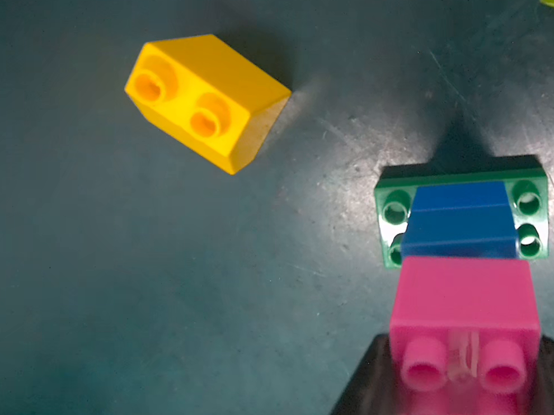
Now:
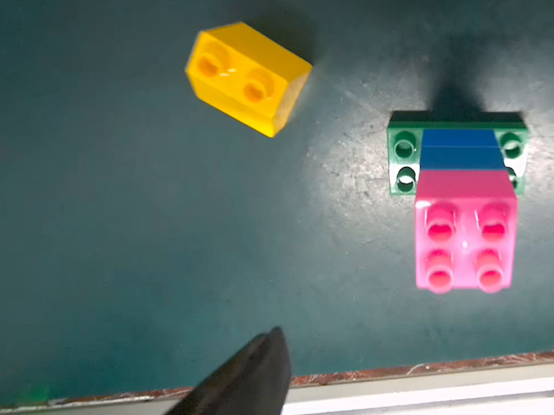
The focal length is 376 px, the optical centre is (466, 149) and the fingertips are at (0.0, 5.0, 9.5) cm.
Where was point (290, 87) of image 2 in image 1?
[256, 118]
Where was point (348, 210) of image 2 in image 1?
[324, 264]
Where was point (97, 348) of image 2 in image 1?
[17, 396]
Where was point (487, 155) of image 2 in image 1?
[495, 222]
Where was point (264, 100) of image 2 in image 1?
[217, 134]
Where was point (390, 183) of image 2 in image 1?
[376, 239]
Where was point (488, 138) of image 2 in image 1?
[497, 194]
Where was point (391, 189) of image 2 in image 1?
[376, 246]
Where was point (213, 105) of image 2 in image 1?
[166, 132]
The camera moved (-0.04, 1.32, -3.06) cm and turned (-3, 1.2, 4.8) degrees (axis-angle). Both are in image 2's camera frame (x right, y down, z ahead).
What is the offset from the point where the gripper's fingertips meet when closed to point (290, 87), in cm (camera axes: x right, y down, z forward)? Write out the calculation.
Same point in image 1: (256, 118)
Lens distortion: small
Without the rotation = (256, 118) rotated by (3, -1.2, -4.8) degrees = (242, 116)
Disparity in x = 242 − 290 = -48 px
Pixels from centre = 242 − 466 = -224 px
Depth = (focal length × move right − pixels from centre × move ahead) / disparity = (376 × (-0.04) − (-224) × (-3.06)) / (-48) = (-15.04 − 685.44) / (-48) = -700.48 / (-48) = 14.6 cm
Right of the camera ≈ -6.9 cm
Down from the camera ≈ -2.2 cm
From the fingertips = (right, down, depth) − fingertips = (-6.9, -2.2, 14.6) − (0.0, 5.0, 9.5) = (-6.9, -7.2, 5.1) cm
Between the fingers? no
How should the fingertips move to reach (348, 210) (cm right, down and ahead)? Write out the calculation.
Same point in image 1: (324, 264)
Lens distortion: small
Without the rotation = (324, 264) rotated by (3, -1.2, -4.8) degrees = (326, 255)
Disparity in y = 255 − 210 = 45 px
Pixels from centre = 255 − 149 = 106 px
Depth = (focal length × move down − pixels from centre × move ahead) / disparity = (376 × 1.32 − 106 × (-3.06)) / 45 = (496.32 − (-324.36)) / 45 = 820.68 / 45 = 18.2 cm
Right of the camera ≈ -5.7 cm
Down from the camera ≈ 2.8 cm
From the fingertips = (right, down, depth) − fingertips = (-5.7, 2.8, 18.2) − (0.0, 5.0, 9.5) = (-5.7, -2.2, 8.7) cm
Between the fingers? no
